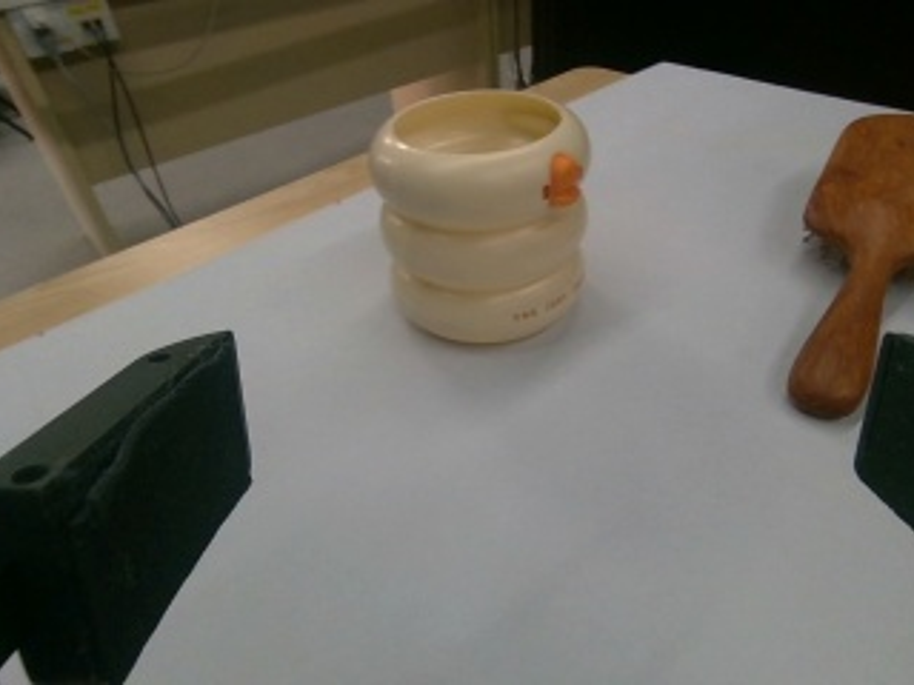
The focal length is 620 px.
The physical width of the cup comes out to 10 centimetres.
Measured from the camera, the farther of the cup and the brush is the brush.
